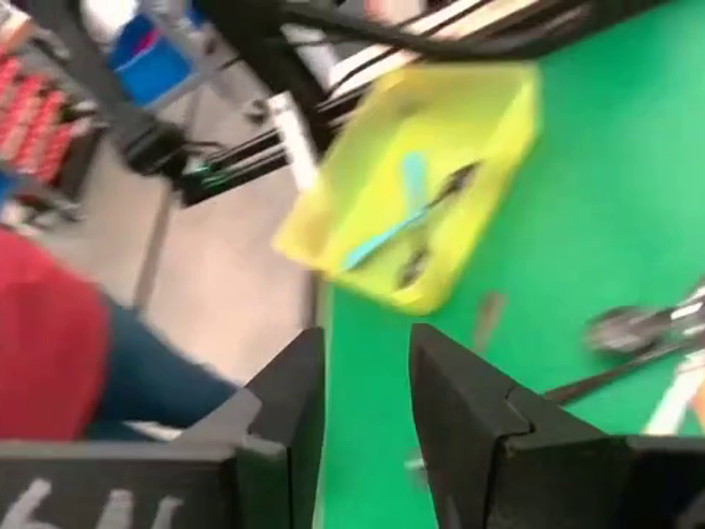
pixel (456,102)–pixel (658,331) distance (centimeters) = 31.5
distance from camera to pixel (456,102) (centimeters) = 54.1
less depth (pixel (141,260) vs pixel (489,428)) = pixel (489,428)
pixel (438,287)/pixel (645,332) farther from lens = pixel (438,287)
straight-line distance pixel (489,428) to pixel (645,332) (centimeters) = 33.6
